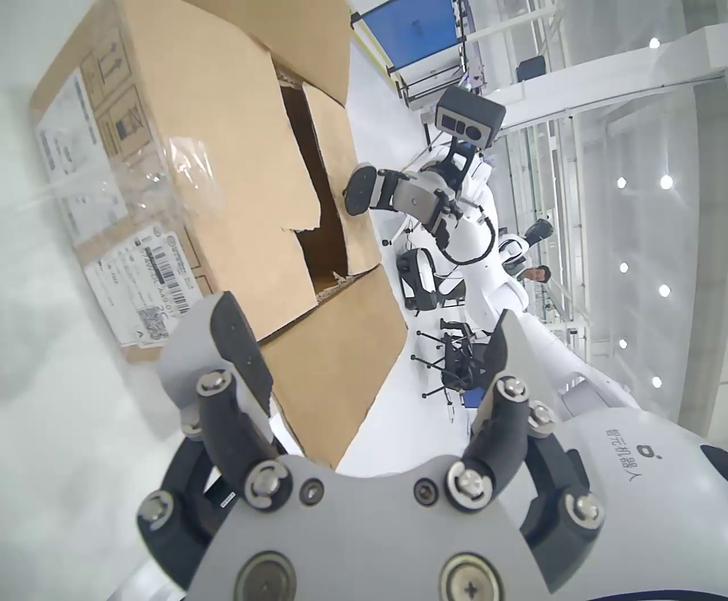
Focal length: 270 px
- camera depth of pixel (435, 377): 3.82 m
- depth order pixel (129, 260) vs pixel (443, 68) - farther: Pixel (443, 68)
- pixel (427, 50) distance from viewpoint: 3.30 m
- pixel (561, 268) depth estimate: 6.91 m
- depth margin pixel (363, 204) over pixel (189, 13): 0.16 m
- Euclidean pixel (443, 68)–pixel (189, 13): 5.14 m
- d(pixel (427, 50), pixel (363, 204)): 4.34 m
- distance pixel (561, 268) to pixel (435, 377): 5.42 m
